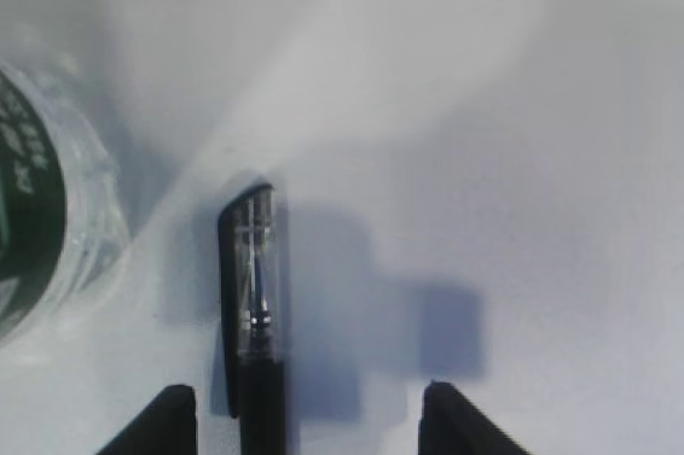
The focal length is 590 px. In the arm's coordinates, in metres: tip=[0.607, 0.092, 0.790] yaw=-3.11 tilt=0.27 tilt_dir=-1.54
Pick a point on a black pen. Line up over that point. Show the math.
Black pen: pixel (247, 222)
Going straight down, the gripper lands at: (307, 407)
Gap right in the picture ≈ -0.013 m
Gap up in the picture ≈ 0.041 m
Picture right, in the arm's axes = (cos(yaw), sin(yaw)) = (cos(-3.11), sin(-3.11)) = (-1.000, -0.032)
Picture up, in the arm's axes = (-sin(yaw), cos(yaw)) = (0.032, -1.000)
Move = gap right × picture right + gap up × picture up = -0.013 × (-1.000, -0.032) + 0.041 × (0.032, -1.000) = (0.014, -0.041) m
Target = tip + move = (0.607, 0.092) + (0.014, -0.041) = (0.621, 0.051) m
Distance to move = √(0.014² + (-0.041)²) = 0.043 m
Lined up before moving (within 0.02 m)? 0.043 ≥ 0.02, so no
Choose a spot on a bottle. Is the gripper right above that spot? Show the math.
Bottle: pixel (19, 223)
Going straight down, the gripper lands at: (307, 407)
Gap right in the picture ≈ -0.036 m
Gap up in the picture ≈ 0.042 m
Picture right, in the arm's axes = (cos(yaw), sin(yaw)) = (cos(-3.11), sin(-3.11)) = (-1.000, -0.032)
Picture up, in the arm's axes = (-sin(yaw), cos(yaw)) = (0.032, -1.000)
Move = gap right × picture right + gap up × picture up = -0.036 × (-1.000, -0.032) + 0.042 × (0.032, -1.000) = (0.037, -0.041) m
Target = tip + move = (0.607, 0.092) + (0.037, -0.041) = (0.644, 0.051) m
Distance to move = √(0.037² + (-0.041)²) = 0.055 m
Lined up (within 0.02 m)? 0.055 ≥ 0.02, so no
